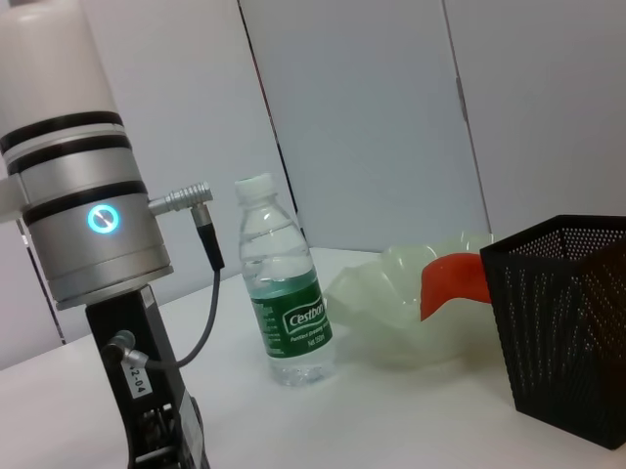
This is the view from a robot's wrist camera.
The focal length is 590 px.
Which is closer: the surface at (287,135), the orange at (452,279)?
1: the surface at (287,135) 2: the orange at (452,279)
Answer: 2
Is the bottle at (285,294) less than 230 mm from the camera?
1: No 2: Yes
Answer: 1
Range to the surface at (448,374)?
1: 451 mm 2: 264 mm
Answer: 1
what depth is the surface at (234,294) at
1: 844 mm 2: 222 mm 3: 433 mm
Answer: 1
